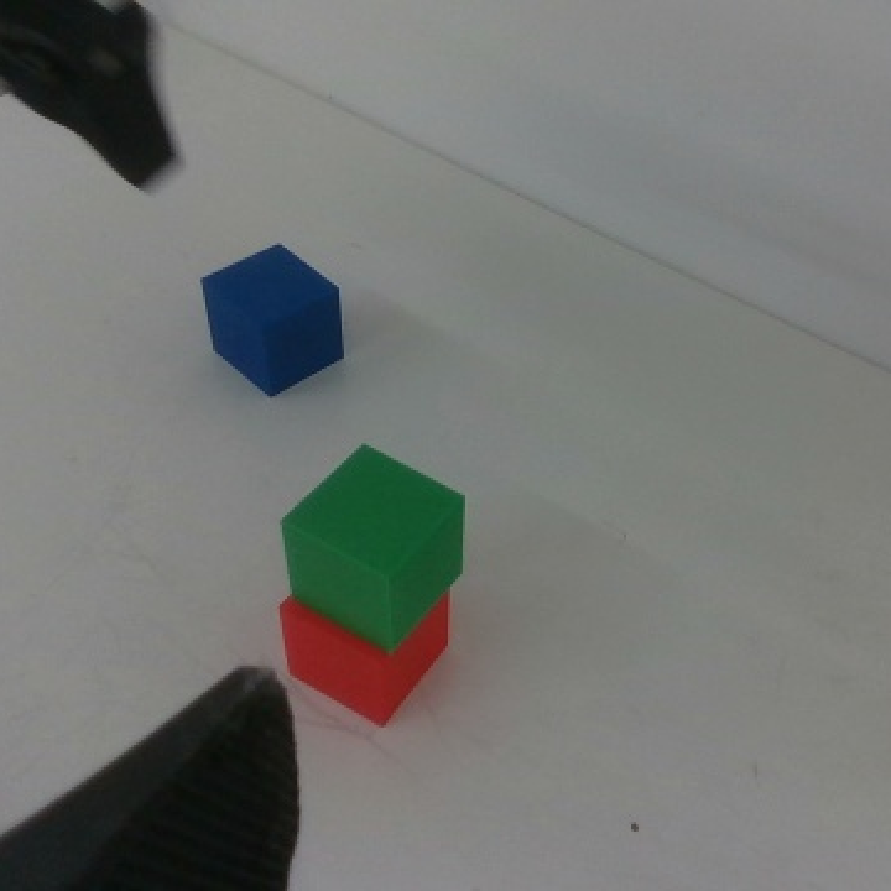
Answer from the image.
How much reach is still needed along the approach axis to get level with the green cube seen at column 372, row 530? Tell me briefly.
It's 28.9 cm.
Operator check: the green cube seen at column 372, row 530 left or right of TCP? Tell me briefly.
Hmm, left.
